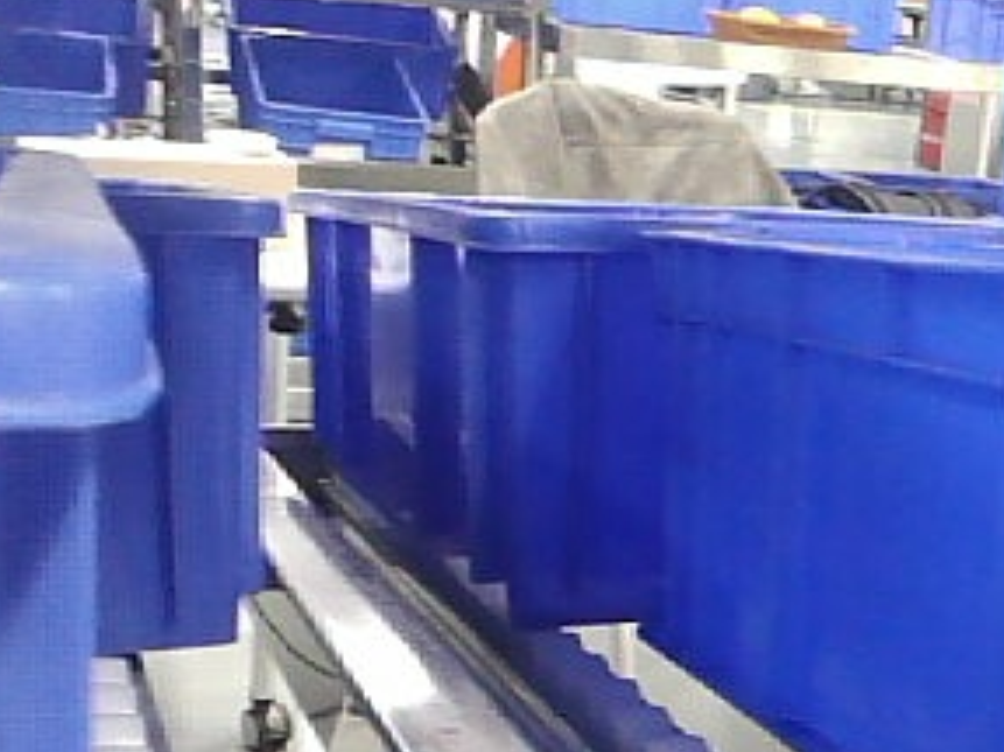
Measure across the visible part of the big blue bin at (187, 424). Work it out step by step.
Physical size ~ 17.0 cm
Edge pixels: (184, 646), (192, 192)
Size in pixels = sqrt((192 - 184)**2 + (646 - 192)**2) = 454 px
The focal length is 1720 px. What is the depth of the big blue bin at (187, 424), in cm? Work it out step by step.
Distance from the camera = focal length * physical size / size in pixels = 1720 * 17.0 / 454 = 64.4 cm
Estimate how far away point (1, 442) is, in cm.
18.3
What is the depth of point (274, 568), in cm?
70.8
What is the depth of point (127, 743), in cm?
56.1
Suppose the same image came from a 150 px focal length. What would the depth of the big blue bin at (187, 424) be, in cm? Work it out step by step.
Distance from the camera = focal length * physical size / size in pixels = 150 * 17.0 / 454 = 5.6 cm
